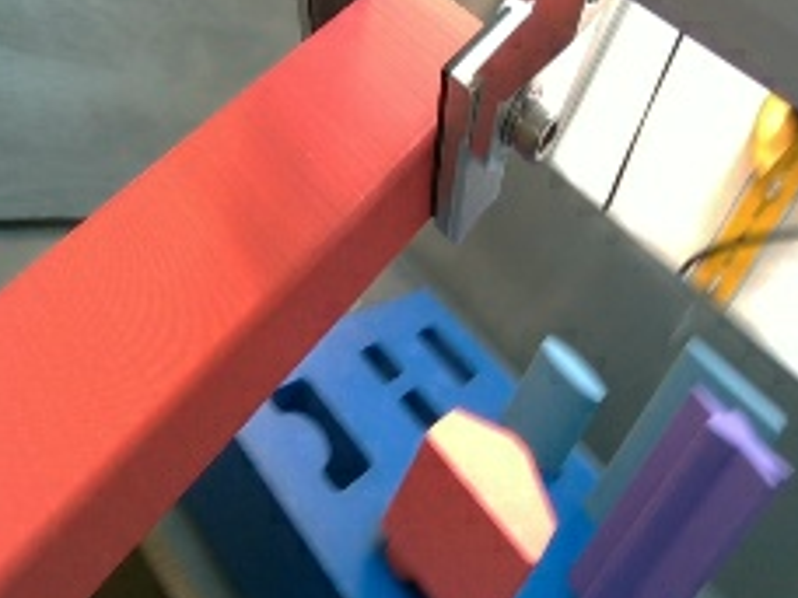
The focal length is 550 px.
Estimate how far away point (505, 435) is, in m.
0.24
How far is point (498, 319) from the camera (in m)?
0.55
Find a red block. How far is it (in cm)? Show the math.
Location: (470, 522)
Edges: (396, 496), (534, 565)
Apparent size = √((534 - 396)² + (565 - 496)²) = 154 px
Actual size ≈ 5.6 cm
Depth = focal length × actual size / apparent size = 550 × 5.6 / 154 = 20.0 cm
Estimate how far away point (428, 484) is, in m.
0.21
